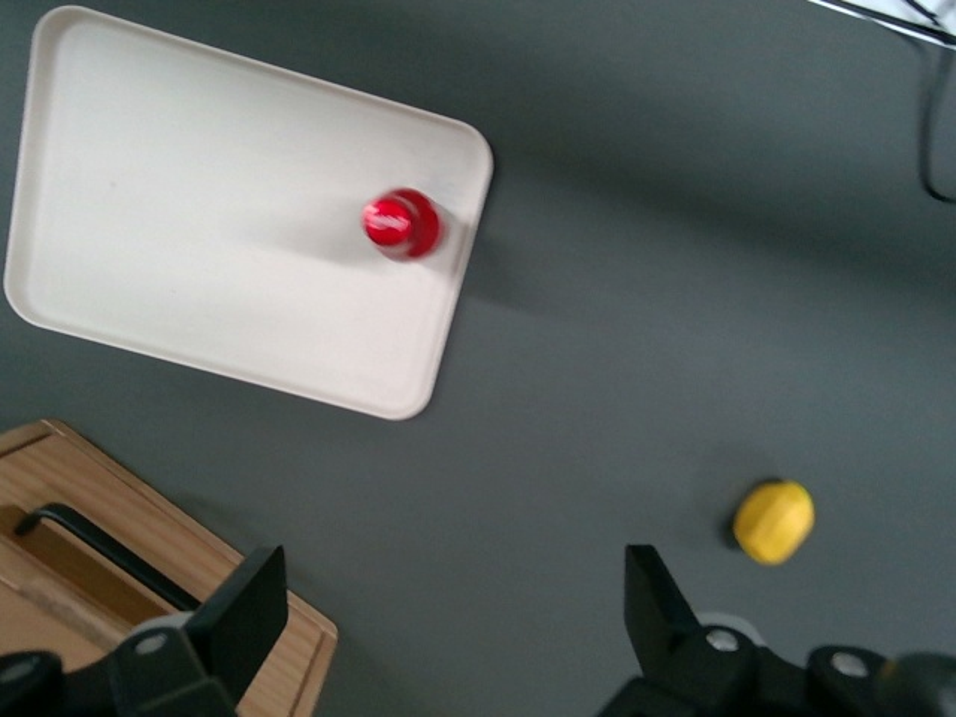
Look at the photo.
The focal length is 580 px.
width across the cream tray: 27.0cm
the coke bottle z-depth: 33.1cm
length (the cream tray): 38.8cm
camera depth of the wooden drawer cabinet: 40.2cm
